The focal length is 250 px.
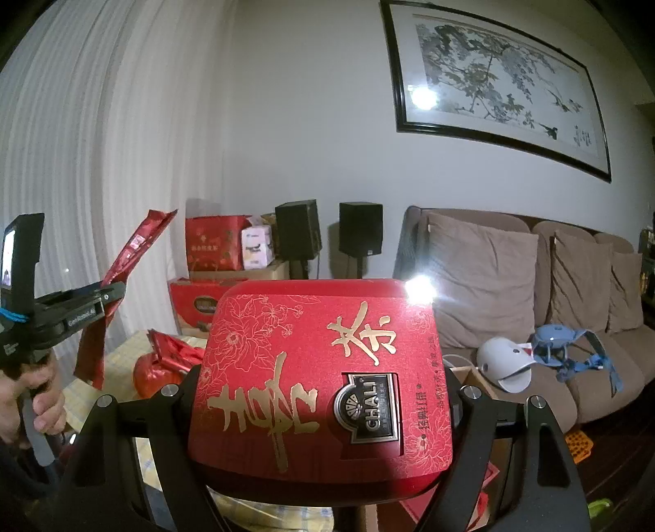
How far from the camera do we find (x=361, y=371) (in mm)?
65

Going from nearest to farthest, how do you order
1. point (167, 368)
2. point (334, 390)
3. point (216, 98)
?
point (334, 390)
point (167, 368)
point (216, 98)

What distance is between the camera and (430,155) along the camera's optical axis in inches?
40.83

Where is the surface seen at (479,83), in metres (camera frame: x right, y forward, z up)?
(0.839, 0.851, 1.000)

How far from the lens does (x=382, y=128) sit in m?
1.049

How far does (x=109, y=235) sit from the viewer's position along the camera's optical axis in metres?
0.505

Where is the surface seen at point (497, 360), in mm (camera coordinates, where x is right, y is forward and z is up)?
(531, 593, -269)

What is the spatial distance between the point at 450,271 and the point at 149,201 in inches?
42.93

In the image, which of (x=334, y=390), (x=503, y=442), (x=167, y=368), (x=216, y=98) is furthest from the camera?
(x=216, y=98)

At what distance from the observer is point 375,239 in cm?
104.4

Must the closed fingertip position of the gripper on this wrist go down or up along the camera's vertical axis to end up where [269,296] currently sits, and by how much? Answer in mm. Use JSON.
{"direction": "up", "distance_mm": 28}

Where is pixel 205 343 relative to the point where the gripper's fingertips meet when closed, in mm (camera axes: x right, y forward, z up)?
(-296, 442, -144)

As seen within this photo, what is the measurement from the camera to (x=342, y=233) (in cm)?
108.8

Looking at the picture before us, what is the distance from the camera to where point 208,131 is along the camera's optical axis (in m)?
1.008

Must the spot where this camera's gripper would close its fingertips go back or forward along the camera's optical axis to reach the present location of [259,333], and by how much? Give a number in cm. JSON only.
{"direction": "back", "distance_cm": 5.6}

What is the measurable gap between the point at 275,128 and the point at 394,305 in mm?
1312

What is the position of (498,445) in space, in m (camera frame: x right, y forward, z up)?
(0.277, 0.249, -0.272)

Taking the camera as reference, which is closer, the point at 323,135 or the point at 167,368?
the point at 167,368

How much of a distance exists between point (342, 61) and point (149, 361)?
1452mm

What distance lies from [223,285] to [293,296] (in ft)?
2.731

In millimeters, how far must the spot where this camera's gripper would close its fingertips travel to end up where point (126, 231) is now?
745

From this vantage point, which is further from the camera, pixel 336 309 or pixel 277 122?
pixel 277 122

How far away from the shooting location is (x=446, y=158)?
102.2 centimetres

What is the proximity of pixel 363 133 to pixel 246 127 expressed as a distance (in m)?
0.617

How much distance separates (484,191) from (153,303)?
1495 mm

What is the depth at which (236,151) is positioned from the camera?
1188 millimetres

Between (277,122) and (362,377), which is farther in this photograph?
(277,122)
